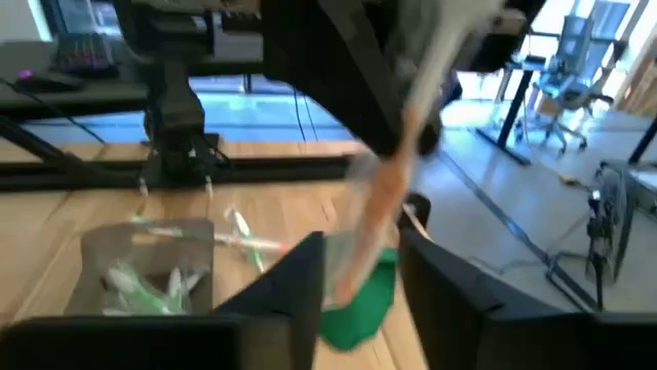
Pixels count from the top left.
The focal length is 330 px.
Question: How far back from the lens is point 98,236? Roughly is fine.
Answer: 372 mm

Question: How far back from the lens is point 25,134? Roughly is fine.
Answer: 499 mm

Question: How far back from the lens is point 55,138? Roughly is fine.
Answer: 728 mm

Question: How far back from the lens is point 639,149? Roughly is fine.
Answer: 2896 mm

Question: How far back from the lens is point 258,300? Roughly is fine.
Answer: 61 mm

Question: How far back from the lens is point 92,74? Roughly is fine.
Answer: 841 mm

